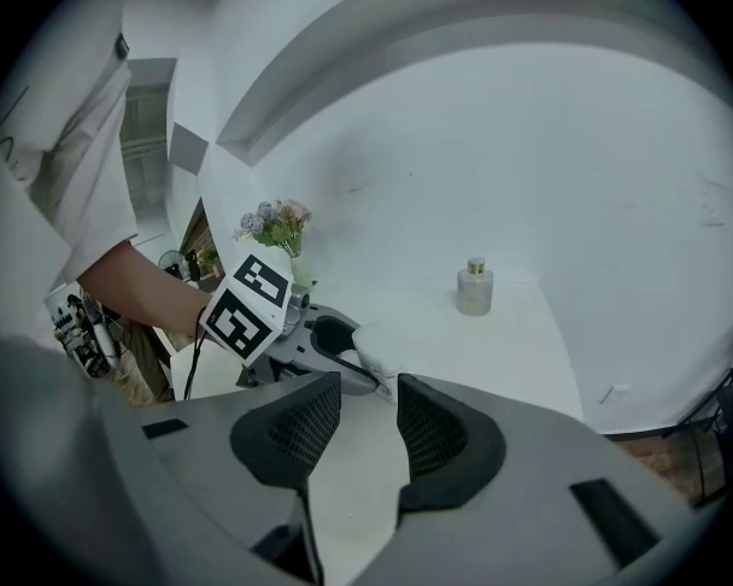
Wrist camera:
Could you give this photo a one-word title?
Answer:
Grippers
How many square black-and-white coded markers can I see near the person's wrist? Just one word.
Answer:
Two
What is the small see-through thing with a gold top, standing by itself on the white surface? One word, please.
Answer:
Bottle
How much more remote from the camera is point x=516, y=332 than the container at pixel x=376, y=344?
Answer:
5.5 centimeters
